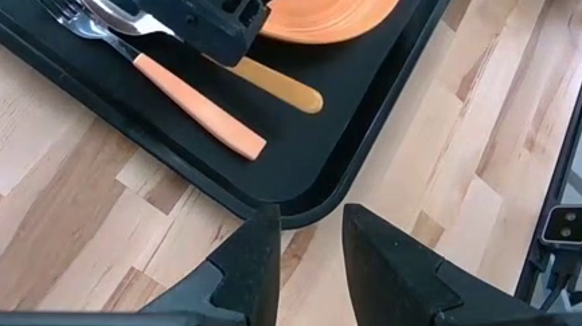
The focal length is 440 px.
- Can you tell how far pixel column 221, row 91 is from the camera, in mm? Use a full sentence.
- In camera coordinates, pixel column 221, row 91 has a depth of 333mm.
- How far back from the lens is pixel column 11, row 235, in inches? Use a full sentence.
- Pixel column 11, row 235 lies at roughly 10.3in from the camera.
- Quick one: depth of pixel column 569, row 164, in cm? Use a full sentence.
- Pixel column 569, row 164 lies at roughly 49.6cm from the camera.
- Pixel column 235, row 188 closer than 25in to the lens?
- Yes
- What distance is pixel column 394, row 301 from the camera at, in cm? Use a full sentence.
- Measured from the camera, pixel column 394, row 301 is 7.3cm away.
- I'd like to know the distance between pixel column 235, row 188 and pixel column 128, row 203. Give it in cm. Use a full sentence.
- Between pixel column 235, row 188 and pixel column 128, row 203, the distance is 7.6cm.
